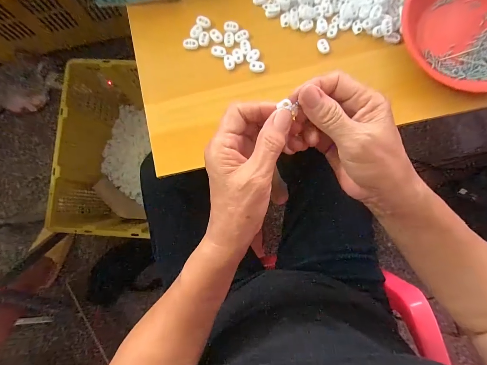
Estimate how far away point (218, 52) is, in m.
0.373
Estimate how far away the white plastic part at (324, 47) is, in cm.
37.3
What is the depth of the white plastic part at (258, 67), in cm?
37.3
